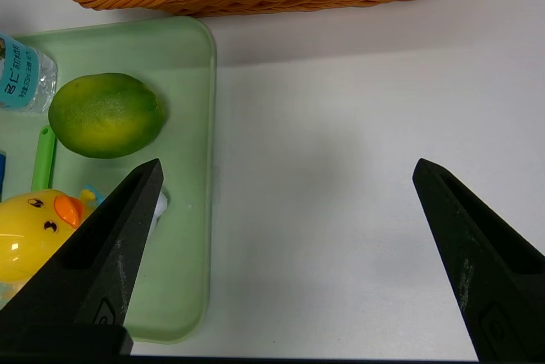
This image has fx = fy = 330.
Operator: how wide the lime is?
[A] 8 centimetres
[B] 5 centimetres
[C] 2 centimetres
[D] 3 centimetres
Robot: A
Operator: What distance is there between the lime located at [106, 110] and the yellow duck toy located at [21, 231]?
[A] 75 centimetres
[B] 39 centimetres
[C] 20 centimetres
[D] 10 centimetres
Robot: D
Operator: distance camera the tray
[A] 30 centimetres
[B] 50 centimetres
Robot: A
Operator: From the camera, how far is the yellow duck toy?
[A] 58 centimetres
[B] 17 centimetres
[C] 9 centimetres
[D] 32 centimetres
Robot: B
